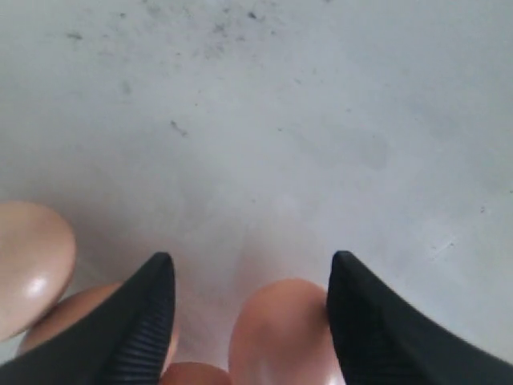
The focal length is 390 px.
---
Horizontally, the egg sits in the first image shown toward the left.
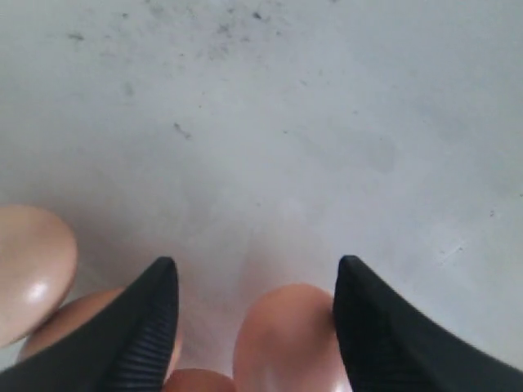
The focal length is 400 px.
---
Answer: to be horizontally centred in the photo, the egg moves right.
